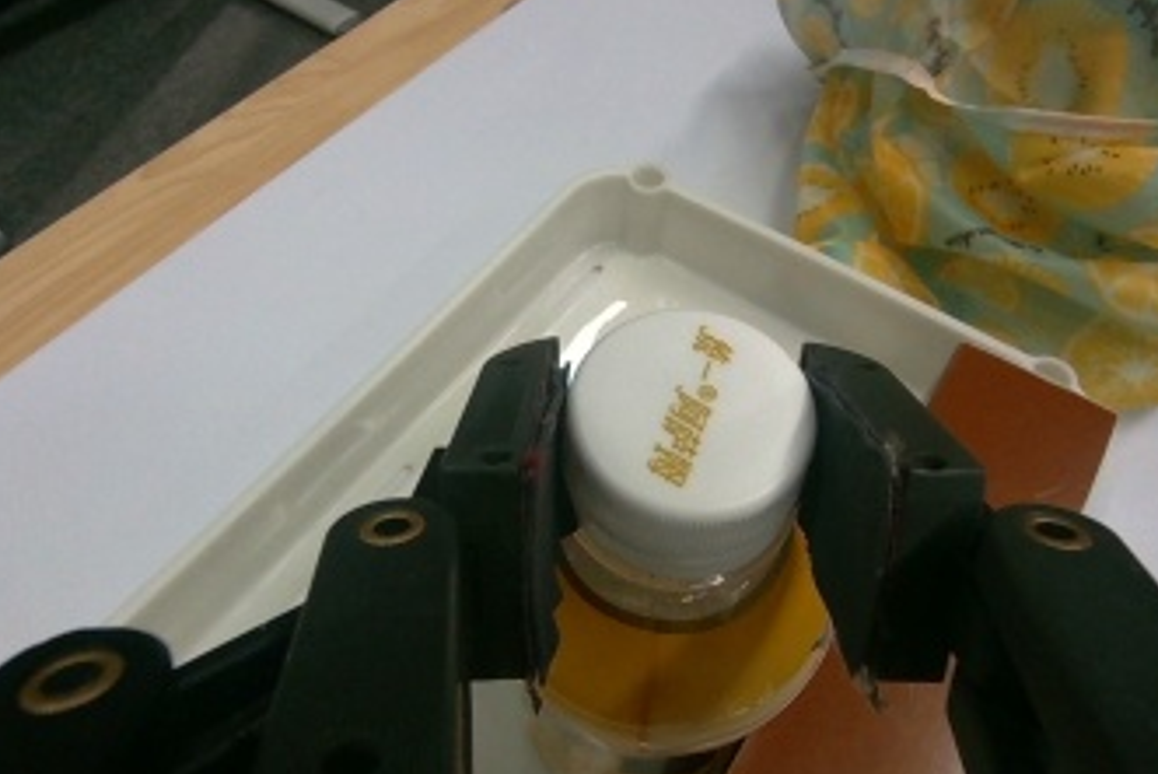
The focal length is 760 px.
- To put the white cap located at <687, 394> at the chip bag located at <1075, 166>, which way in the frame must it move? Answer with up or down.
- up
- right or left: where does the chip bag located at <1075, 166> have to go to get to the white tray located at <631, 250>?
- left
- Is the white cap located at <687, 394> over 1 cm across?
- yep
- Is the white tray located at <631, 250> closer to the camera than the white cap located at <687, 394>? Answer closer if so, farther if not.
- farther
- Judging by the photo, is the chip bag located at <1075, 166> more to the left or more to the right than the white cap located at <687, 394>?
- right
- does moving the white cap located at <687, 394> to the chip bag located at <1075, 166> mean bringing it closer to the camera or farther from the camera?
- farther
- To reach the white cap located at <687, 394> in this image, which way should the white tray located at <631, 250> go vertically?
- down
